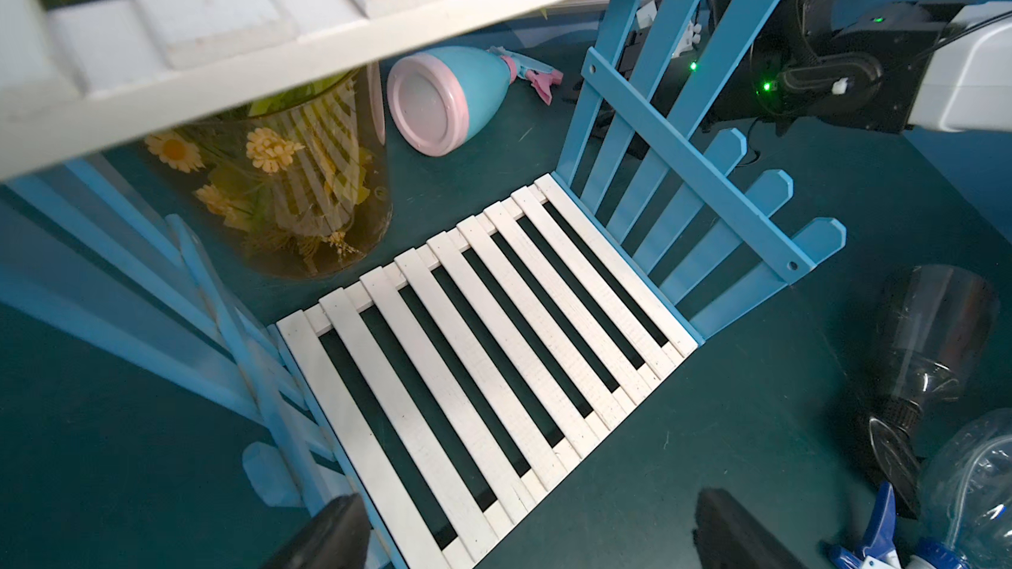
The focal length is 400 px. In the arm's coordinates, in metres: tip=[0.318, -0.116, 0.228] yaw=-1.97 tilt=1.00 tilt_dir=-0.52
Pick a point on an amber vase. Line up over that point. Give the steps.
Amber vase: at (287, 192)
Spot straight below the gripper: (479, 492)
Error right in the picture: about -0.129 m
Error up in the picture: about 0.146 m
Picture right, in the arm's axes = (cos(yaw), sin(yaw)) = (cos(-1.97), sin(-1.97)) = (-0.389, -0.921)
Picture up, in the arm's axes = (-sin(yaw), cos(yaw)) = (0.921, -0.389)
Move = error right * picture right + error up * picture up = -0.129 * (-0.389, -0.921) + 0.146 * (0.921, -0.389) = (0.185, 0.062) m
Goal = tip + move = (0.318, -0.116) + (0.185, 0.062) = (0.503, -0.054) m
Distance to move = sqrt(0.185^2 + 0.062^2) = 0.195 m
Already lined up (within 0.02 m)? 0.195 >= 0.02, so no
